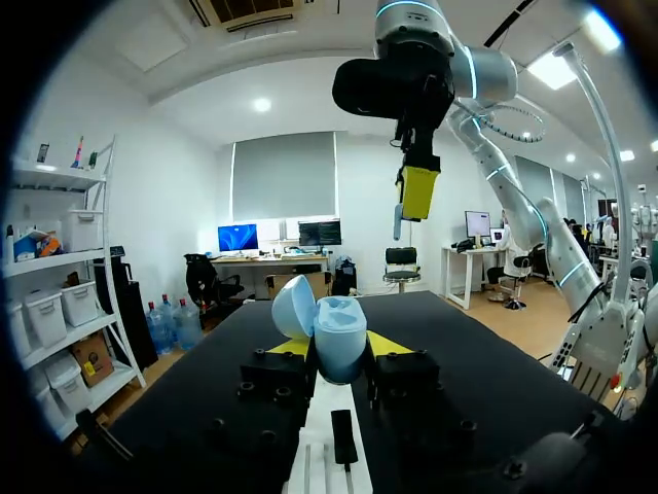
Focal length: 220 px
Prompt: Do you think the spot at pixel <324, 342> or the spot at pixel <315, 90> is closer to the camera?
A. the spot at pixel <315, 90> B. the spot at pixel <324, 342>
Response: B

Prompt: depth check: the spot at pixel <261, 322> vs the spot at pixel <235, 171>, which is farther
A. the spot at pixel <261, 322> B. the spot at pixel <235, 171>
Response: B

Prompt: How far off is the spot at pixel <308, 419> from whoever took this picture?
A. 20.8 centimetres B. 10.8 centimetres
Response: A

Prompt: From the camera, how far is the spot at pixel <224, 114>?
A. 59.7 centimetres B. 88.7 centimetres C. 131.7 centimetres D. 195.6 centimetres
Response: D

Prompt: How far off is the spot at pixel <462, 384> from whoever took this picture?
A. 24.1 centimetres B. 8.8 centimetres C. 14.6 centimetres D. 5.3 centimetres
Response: A

